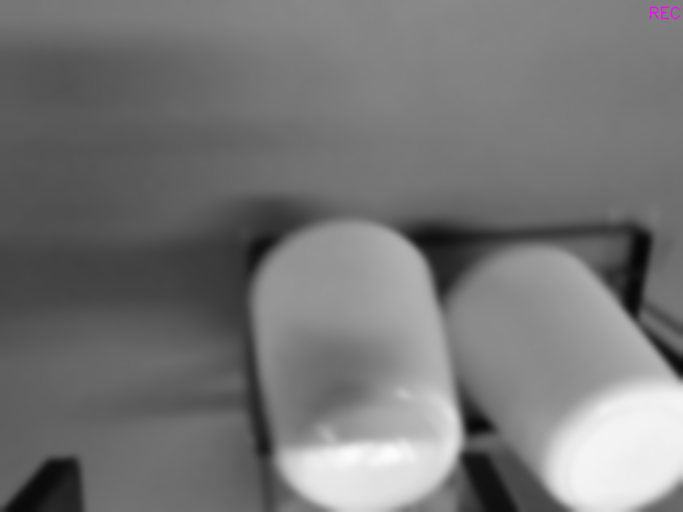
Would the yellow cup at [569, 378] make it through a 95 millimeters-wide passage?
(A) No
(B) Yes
B
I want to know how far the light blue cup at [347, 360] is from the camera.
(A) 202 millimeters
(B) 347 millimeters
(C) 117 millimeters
A
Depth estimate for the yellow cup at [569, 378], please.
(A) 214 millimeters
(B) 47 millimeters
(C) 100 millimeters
A
